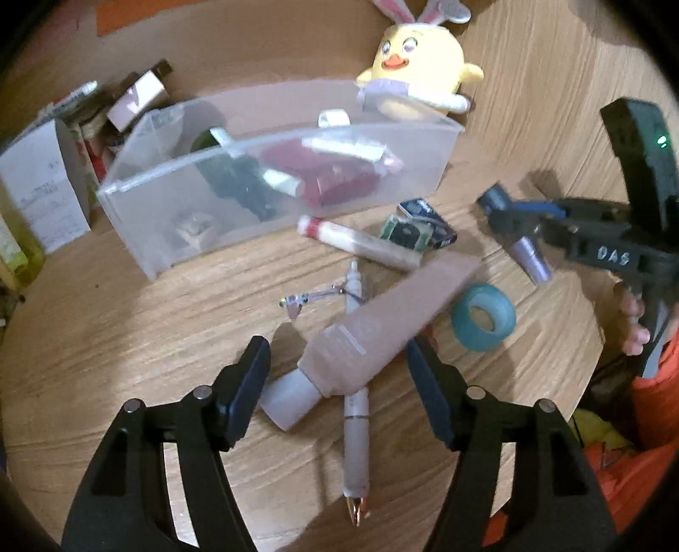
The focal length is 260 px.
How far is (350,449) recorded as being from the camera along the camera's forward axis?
9.5 centimetres

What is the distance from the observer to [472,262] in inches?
5.89

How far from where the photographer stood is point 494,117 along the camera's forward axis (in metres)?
0.30

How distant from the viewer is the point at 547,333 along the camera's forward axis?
0.14m

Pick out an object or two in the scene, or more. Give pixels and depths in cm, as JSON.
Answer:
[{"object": "green-black packet", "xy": [405, 233], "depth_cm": 17.7}, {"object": "grey pen", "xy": [355, 445], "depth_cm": 9.6}, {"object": "blue packet", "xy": [428, 212], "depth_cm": 20.2}, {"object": "pink tube", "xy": [381, 322], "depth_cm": 12.0}, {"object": "teal tape roll", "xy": [483, 316], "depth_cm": 15.2}]

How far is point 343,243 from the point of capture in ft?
0.56

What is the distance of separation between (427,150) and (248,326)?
180mm

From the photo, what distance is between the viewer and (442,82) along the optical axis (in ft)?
0.85

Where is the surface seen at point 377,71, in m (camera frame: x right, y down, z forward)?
(0.057, -0.303, 0.300)

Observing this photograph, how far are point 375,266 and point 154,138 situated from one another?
243 mm

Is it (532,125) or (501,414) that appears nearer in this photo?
(501,414)

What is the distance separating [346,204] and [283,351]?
0.12m

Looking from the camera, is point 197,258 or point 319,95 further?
point 319,95

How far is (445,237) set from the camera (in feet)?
0.61

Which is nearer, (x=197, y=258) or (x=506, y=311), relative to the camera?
(x=506, y=311)

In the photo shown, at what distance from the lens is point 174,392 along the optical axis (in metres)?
0.11

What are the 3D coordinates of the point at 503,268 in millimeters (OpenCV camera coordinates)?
(132, -5, 180)

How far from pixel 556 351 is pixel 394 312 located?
139 mm
